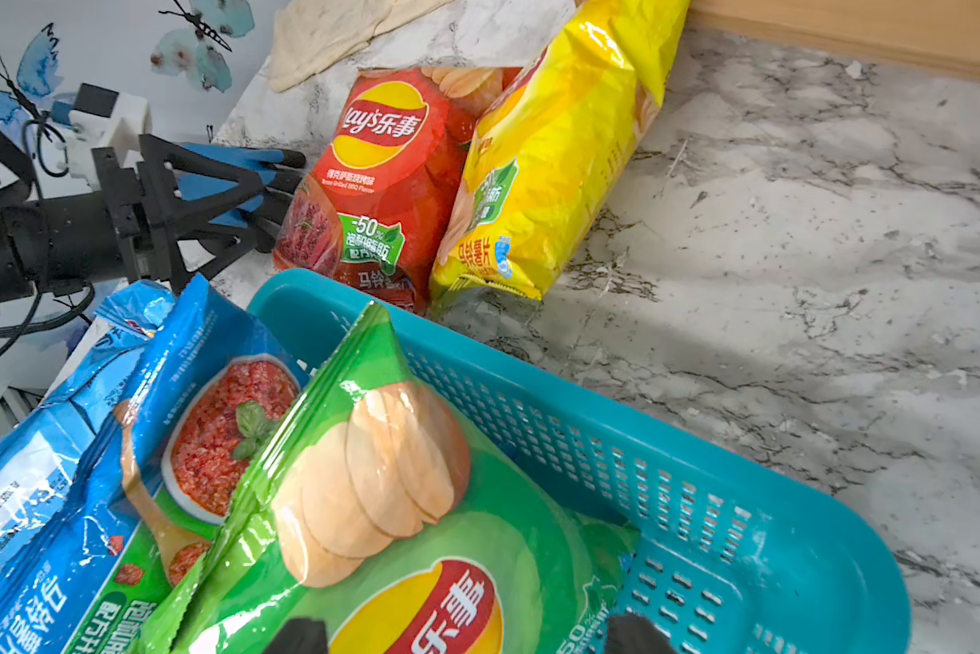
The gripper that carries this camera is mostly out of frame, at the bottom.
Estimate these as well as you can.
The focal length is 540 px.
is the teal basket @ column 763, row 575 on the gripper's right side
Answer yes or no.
Yes.
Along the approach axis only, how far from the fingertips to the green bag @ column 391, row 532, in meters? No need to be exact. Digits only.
0.07
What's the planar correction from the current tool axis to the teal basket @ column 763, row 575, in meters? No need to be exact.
0.14 to the right, 0.11 down
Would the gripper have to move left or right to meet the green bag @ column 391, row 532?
left
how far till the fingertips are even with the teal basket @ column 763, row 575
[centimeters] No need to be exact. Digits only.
12
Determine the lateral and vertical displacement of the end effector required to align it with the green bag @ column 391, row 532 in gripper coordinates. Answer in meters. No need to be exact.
0.02 to the left, 0.04 down
